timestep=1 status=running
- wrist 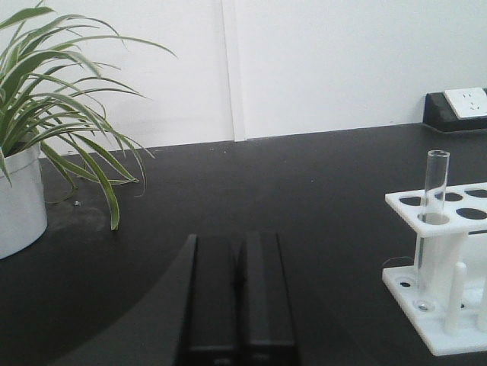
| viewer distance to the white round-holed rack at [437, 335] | 0.308 meters |
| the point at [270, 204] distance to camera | 0.555 meters |
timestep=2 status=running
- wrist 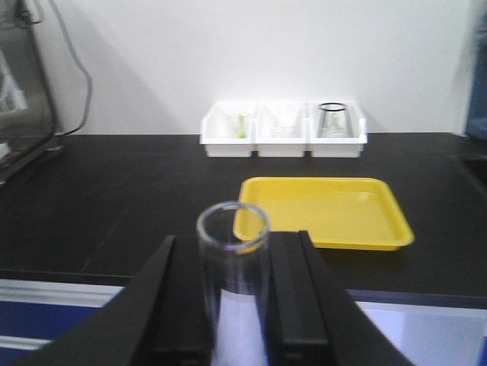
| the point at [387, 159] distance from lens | 1.053 meters |
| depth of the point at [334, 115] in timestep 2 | 1.112 meters |
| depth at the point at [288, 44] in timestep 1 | 0.810 meters |
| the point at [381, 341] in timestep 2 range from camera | 0.074 meters |
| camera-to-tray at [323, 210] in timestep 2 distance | 0.833 meters |
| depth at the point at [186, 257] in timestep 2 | 0.108 meters |
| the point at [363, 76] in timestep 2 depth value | 1.181 meters |
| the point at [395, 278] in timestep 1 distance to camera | 0.374 meters |
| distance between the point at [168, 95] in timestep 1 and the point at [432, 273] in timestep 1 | 0.644 meters |
